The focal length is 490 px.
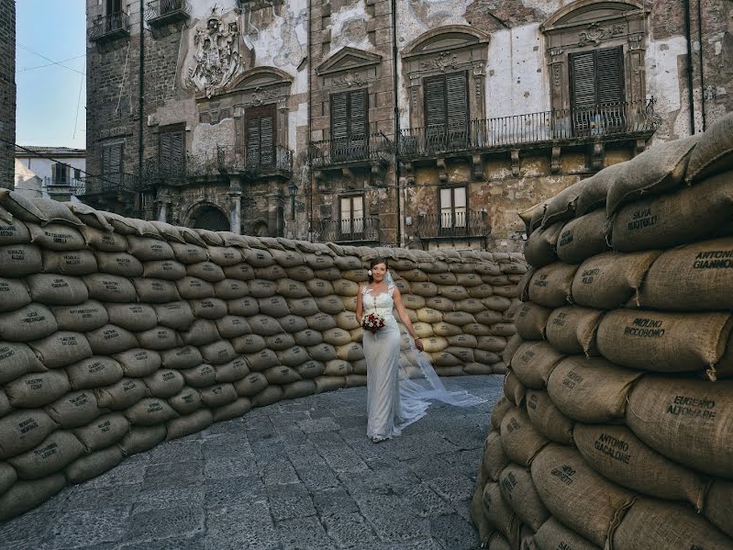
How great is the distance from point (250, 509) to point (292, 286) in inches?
109

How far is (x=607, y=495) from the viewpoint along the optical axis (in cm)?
148

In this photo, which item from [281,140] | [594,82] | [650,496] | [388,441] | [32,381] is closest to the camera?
[650,496]

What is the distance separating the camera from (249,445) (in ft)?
11.5

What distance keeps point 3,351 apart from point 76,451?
740mm

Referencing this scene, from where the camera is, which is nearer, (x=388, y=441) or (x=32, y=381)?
(x=32, y=381)

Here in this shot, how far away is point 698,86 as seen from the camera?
11.2m

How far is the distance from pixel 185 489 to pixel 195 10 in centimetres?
1663

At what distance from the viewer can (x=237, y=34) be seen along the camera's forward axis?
14976mm

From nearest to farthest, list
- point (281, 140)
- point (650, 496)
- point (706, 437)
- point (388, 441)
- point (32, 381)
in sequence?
1. point (706, 437)
2. point (650, 496)
3. point (32, 381)
4. point (388, 441)
5. point (281, 140)

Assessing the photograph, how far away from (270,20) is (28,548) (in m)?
15.4

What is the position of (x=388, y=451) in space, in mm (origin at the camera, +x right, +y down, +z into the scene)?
(154, 1242, 3433)

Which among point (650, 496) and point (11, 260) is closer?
point (650, 496)

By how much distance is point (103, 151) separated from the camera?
16.5 m

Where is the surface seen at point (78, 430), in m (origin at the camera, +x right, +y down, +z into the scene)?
(-1.72, 0.92, 2.87)

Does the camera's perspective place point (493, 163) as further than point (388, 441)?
Yes

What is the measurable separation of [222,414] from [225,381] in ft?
0.90

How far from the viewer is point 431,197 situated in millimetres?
13054

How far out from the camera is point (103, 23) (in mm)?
16651

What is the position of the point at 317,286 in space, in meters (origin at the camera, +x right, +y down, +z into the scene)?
(-0.53, 0.13, 5.31)

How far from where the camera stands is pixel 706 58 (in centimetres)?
1110

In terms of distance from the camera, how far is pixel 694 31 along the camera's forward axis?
1117cm

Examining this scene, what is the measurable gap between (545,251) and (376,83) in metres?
12.3
